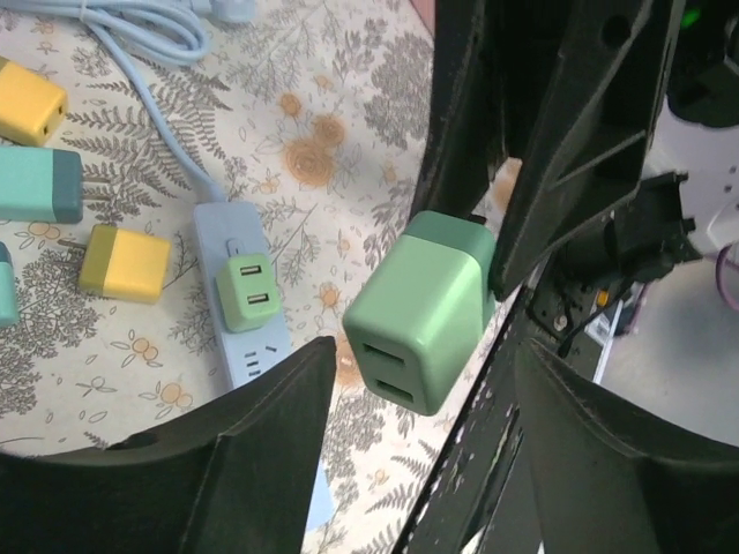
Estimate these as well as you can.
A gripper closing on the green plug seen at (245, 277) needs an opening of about 0.04 metres.
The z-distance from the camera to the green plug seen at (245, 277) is 0.30 metres.
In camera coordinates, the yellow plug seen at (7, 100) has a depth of 0.30 metres.
